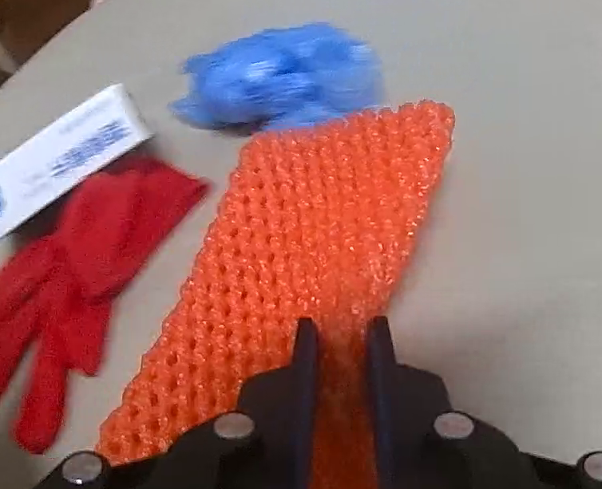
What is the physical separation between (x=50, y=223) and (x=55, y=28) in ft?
8.36

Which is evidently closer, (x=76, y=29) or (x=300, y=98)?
(x=300, y=98)

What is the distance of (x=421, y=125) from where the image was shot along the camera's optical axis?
169 mm

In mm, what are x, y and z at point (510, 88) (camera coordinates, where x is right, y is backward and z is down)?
(105, -221, -78)

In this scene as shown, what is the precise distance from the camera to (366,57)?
0.711 ft

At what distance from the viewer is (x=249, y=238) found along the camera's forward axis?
0.16 meters

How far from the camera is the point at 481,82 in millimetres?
229

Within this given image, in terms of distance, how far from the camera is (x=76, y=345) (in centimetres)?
17.9

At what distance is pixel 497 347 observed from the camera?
147 mm

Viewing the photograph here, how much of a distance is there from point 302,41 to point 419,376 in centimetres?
17.9

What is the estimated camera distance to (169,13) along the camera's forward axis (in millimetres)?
378

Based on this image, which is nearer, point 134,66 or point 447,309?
point 447,309

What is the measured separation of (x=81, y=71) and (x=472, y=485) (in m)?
0.40

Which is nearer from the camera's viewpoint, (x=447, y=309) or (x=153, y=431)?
(x=153, y=431)

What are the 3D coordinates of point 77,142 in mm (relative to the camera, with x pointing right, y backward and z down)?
(-104, -206, -45)

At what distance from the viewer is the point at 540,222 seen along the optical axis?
171 millimetres

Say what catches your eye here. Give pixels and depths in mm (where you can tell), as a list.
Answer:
- orange foam net (309,243)
- beige table (564,171): 183 mm

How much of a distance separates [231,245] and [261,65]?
104 millimetres
